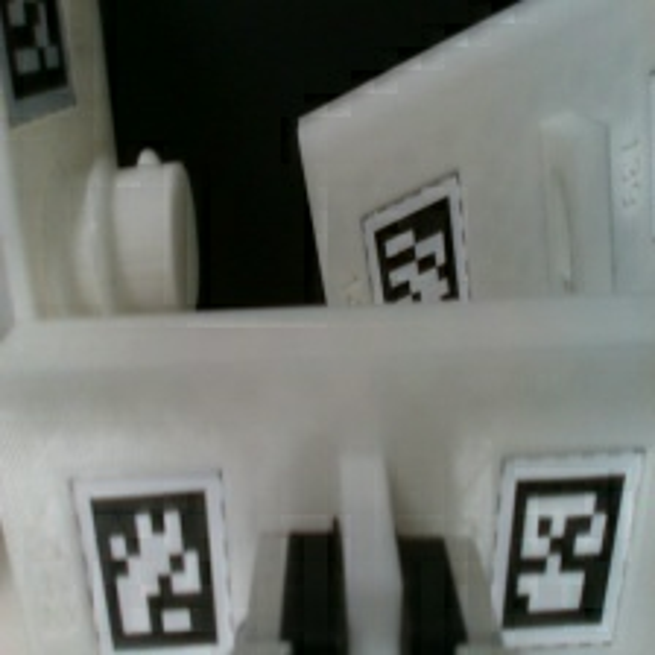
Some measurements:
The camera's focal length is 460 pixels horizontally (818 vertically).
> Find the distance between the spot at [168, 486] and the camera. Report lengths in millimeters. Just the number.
74
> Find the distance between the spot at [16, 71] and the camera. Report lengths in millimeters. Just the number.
84
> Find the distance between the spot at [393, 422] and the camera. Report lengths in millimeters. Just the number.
73
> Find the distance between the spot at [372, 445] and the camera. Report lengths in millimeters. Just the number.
74
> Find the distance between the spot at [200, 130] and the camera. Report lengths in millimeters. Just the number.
126
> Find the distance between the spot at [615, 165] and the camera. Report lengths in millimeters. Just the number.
119
